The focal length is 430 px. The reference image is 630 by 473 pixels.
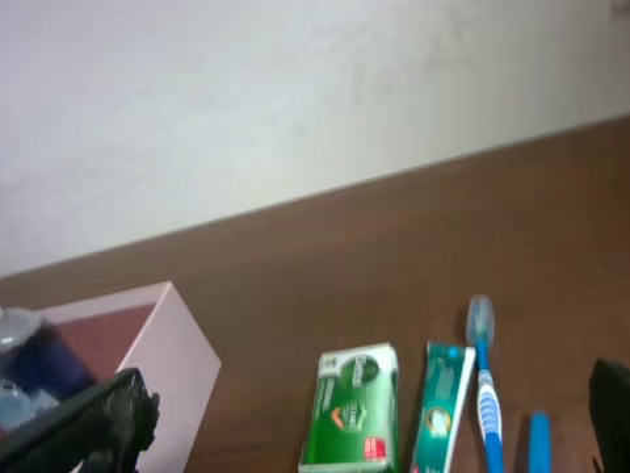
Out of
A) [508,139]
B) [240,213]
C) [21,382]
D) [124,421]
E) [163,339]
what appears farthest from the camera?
[240,213]

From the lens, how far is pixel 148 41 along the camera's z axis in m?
0.553

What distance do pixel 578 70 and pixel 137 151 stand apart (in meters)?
0.612

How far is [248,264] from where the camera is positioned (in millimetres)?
518

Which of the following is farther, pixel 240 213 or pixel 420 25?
pixel 240 213

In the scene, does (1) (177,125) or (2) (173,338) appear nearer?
(2) (173,338)

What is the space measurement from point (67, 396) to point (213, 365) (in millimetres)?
118

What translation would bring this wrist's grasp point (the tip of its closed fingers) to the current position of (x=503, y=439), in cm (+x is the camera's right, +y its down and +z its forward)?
(10.2, 8.4, 14.4)

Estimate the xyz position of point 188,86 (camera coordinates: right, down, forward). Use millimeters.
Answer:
(-165, -198, 575)

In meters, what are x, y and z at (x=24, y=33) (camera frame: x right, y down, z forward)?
(-0.361, -0.253, 0.559)

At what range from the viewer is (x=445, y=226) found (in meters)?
0.452

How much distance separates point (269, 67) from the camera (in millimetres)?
556

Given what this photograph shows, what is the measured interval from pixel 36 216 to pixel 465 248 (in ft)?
2.107

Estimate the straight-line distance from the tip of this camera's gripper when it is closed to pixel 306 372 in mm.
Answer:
254

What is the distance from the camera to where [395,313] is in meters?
0.362

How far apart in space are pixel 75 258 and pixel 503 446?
0.696 metres

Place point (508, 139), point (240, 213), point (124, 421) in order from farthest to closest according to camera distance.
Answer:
point (240, 213) → point (508, 139) → point (124, 421)

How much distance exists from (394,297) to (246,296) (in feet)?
0.542

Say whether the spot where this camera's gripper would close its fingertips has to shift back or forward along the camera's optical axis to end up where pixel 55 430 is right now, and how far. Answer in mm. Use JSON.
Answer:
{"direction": "back", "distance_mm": 24}

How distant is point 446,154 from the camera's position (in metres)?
0.594

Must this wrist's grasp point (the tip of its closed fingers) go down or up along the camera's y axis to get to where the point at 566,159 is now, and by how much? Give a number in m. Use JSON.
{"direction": "up", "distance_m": 0.128}

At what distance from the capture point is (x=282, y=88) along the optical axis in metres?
0.567

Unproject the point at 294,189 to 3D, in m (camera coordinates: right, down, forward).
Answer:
(-0.029, -0.069, 0.637)

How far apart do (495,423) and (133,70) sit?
0.576 metres

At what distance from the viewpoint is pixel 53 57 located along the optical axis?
571 mm

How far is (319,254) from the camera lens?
0.488 metres
